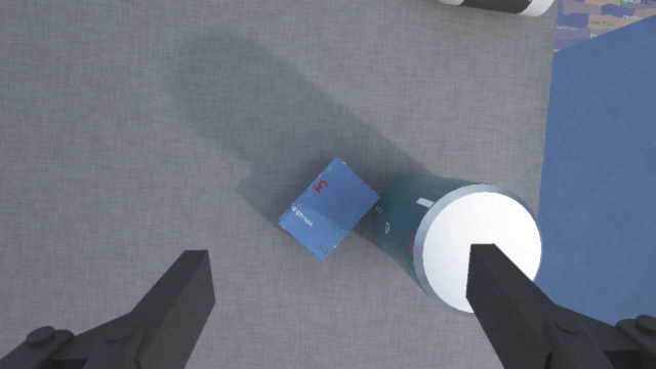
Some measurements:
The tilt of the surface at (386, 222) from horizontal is 90 deg.
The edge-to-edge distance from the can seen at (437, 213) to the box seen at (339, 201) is 0.4 cm.
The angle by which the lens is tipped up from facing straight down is 7 deg.
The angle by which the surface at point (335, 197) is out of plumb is 90 deg.
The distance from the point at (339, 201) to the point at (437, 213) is 9.4 cm.
